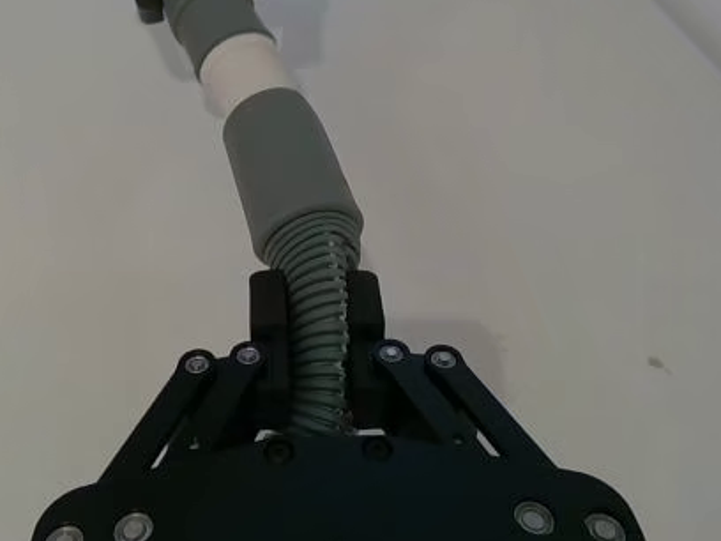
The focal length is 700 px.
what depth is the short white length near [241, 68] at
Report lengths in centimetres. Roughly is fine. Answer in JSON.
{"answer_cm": 18}

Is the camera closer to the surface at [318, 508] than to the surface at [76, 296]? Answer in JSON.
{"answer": true}

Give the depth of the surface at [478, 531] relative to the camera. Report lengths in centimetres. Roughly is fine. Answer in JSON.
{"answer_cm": 11}

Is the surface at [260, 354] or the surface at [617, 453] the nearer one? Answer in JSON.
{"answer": "surface at [260, 354]"}

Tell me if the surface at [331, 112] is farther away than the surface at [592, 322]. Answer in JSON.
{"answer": true}

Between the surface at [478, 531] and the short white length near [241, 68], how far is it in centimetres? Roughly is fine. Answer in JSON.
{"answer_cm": 13}

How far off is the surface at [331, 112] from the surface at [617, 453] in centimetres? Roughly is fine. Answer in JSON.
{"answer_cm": 19}

